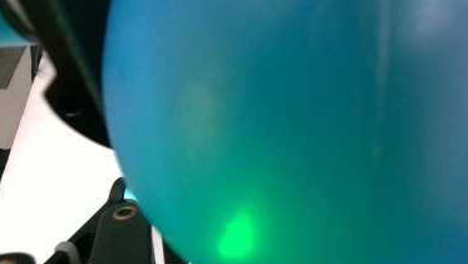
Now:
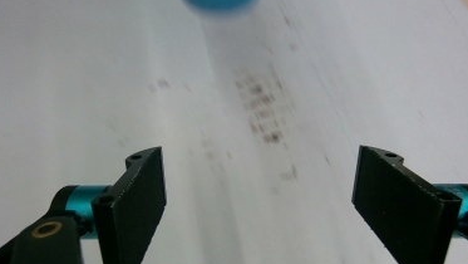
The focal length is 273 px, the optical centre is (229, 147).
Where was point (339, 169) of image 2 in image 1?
out of view
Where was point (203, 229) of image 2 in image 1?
out of view
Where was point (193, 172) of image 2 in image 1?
out of view
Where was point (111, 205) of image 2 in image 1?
on the gripper
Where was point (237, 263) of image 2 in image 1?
out of view
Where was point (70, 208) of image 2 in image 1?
on the gripper
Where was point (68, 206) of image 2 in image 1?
on the gripper
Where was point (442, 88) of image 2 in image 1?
out of view
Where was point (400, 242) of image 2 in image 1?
on the gripper
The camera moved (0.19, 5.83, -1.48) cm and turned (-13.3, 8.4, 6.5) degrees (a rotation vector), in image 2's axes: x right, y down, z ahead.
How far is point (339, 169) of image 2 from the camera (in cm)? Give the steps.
Same point in image 1: out of view, so can't triangulate
Estimated depth ≈ 22.2 cm
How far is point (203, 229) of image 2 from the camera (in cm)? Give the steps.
Same point in image 1: out of view, so can't triangulate
Estimated depth ≈ 19.7 cm
